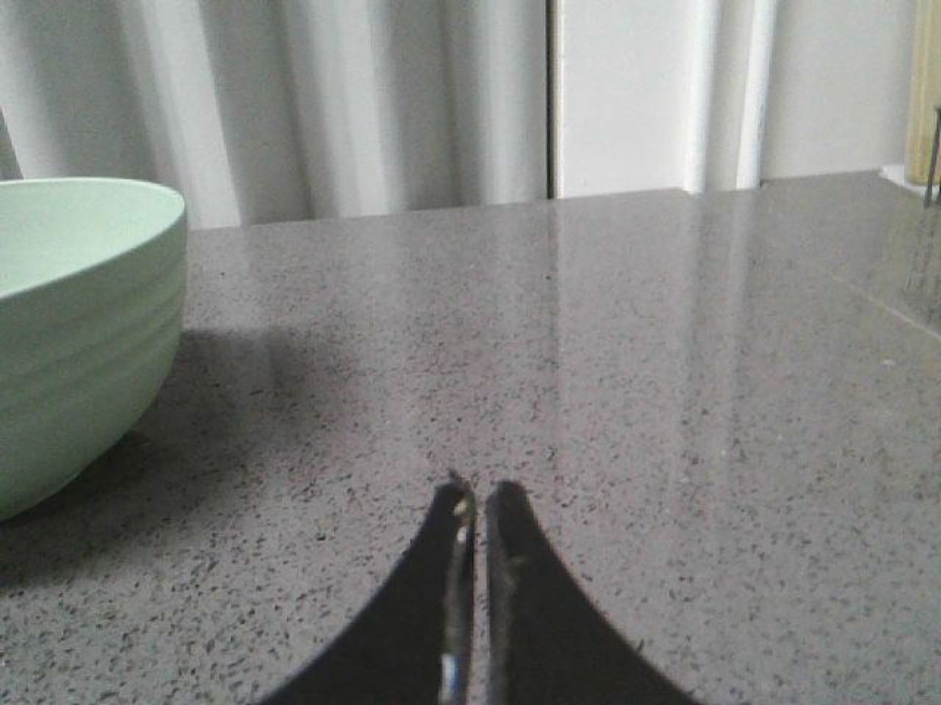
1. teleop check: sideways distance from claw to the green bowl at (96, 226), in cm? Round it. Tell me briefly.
17 cm to the left.
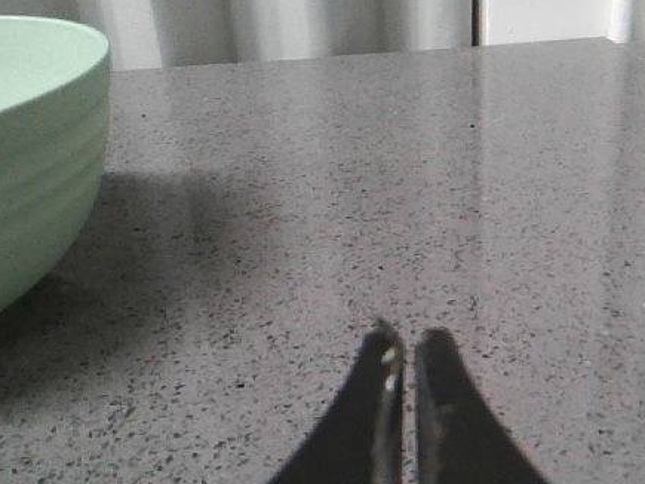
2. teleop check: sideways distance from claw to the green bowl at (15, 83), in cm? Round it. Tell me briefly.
18 cm to the left.
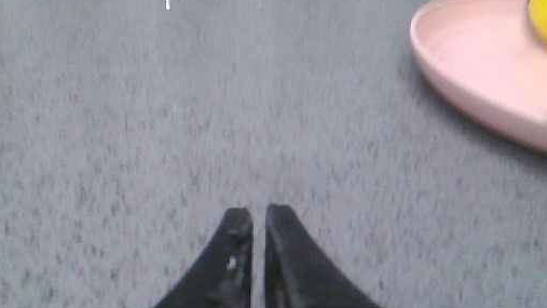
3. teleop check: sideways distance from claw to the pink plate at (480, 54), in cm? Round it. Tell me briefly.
15 cm to the right.
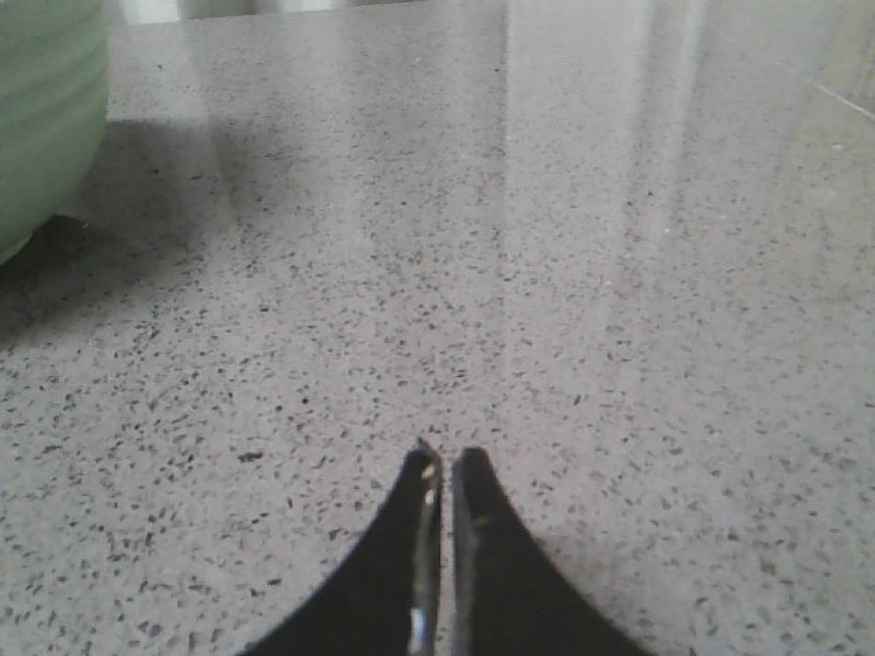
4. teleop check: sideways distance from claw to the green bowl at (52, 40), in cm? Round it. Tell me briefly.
12 cm to the left.
